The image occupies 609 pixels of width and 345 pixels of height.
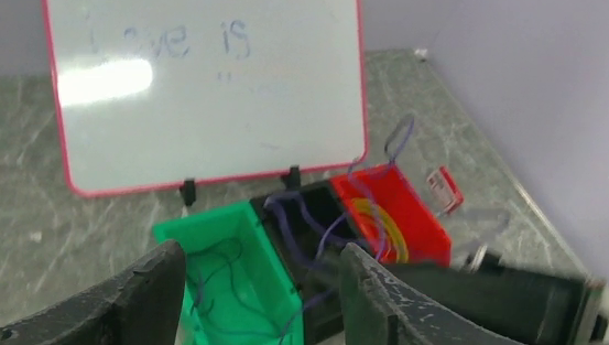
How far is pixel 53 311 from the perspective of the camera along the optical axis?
0.283 ft

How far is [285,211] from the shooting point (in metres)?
0.59

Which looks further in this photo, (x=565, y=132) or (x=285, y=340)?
(x=565, y=132)

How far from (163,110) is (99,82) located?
0.08 metres

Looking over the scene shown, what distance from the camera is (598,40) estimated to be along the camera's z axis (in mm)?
784

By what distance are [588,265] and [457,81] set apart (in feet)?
1.43

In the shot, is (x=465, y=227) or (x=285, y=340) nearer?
(x=285, y=340)

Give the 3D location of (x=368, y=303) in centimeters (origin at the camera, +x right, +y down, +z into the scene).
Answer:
(1.3, 2.8, 10.1)

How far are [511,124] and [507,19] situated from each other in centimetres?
19.5

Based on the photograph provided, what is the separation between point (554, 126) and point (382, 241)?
419mm

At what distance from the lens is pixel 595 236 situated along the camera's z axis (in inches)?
33.07

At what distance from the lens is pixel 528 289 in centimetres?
20.3

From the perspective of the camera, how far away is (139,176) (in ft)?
1.95

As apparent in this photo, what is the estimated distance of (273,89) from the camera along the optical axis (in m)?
0.66

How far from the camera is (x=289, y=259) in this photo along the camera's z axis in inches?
21.22

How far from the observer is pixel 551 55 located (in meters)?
0.85

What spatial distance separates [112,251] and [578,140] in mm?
770

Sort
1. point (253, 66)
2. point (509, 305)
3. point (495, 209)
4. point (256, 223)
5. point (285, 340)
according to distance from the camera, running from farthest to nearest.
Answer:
point (495, 209)
point (253, 66)
point (256, 223)
point (285, 340)
point (509, 305)

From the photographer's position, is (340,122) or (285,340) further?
(340,122)

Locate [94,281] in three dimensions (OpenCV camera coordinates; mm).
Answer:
(-242, 125, 528)

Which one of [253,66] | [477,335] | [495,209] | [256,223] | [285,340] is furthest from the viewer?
[495,209]

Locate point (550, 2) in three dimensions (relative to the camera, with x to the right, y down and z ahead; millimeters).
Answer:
(418, -289, 839)

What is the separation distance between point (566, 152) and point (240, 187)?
0.58 meters
